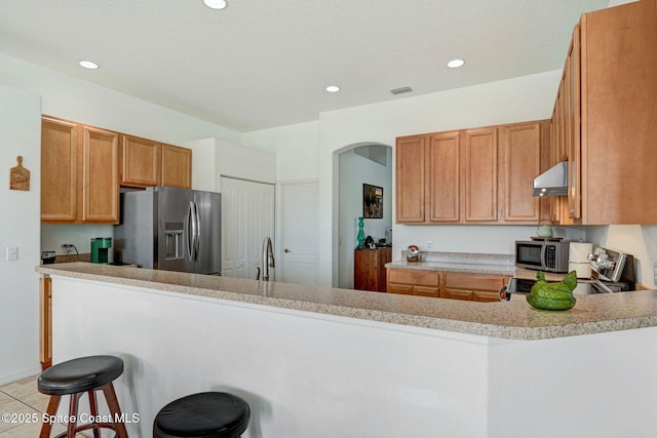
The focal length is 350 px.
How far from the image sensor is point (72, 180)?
11.2ft

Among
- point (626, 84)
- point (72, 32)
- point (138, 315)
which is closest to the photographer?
point (626, 84)

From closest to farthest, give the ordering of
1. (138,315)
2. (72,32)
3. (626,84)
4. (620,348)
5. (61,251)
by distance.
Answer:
(620,348) < (626,84) < (138,315) < (72,32) < (61,251)

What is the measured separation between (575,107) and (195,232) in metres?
3.69

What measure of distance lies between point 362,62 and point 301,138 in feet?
7.24

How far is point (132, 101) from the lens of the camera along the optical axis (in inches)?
167

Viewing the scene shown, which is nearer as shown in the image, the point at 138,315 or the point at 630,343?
the point at 630,343

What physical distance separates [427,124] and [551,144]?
4.71ft

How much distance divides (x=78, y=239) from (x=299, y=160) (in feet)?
9.72

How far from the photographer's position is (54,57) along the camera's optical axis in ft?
10.6

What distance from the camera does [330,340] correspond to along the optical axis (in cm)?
132

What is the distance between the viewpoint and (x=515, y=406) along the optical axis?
3.49 feet

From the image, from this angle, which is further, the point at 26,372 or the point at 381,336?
the point at 26,372

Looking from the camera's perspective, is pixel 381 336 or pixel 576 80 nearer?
pixel 381 336

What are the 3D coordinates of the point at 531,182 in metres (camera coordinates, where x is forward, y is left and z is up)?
(3.46, -1.98, 0.36)

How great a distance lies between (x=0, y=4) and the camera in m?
2.44

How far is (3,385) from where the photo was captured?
2.84 m

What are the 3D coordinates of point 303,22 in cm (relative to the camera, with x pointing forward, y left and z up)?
(266, 19, 148)

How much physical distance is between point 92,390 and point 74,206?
96.2 inches

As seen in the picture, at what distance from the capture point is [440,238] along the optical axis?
4.16 meters

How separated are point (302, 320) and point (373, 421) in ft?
1.41

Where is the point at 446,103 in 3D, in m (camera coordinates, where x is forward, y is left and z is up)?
(4.08, -1.35, 1.34)

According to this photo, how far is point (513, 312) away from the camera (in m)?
1.11
